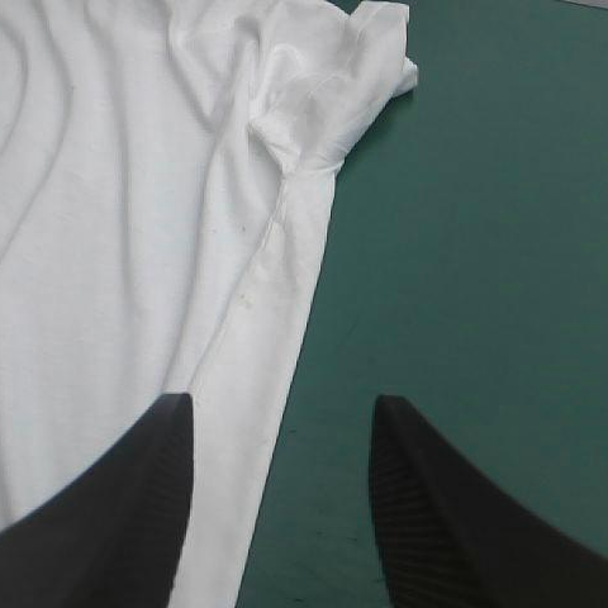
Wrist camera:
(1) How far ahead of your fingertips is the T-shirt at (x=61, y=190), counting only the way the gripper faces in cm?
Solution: 37.4
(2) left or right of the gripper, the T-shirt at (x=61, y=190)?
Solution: left
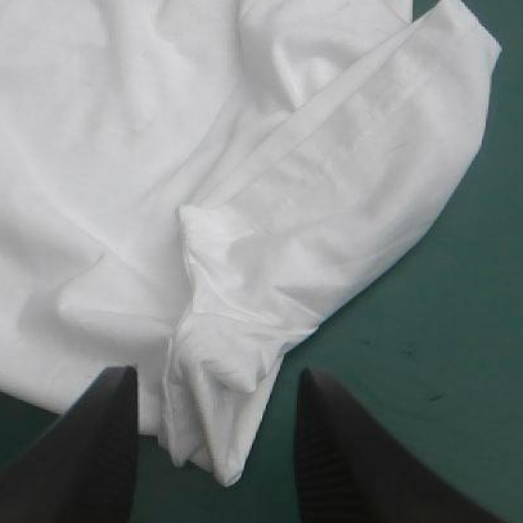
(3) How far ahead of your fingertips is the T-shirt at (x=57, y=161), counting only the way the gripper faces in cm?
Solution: 24.6
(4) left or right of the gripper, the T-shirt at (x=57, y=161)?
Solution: left
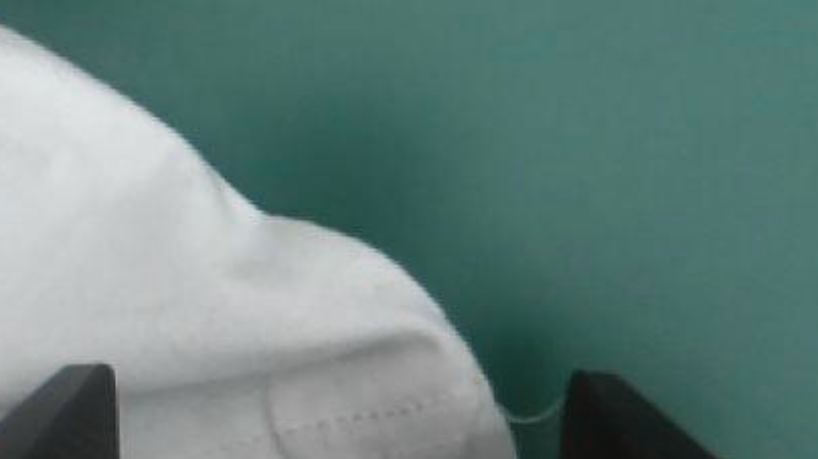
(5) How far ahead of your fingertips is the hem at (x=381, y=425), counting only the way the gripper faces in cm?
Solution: 1.4
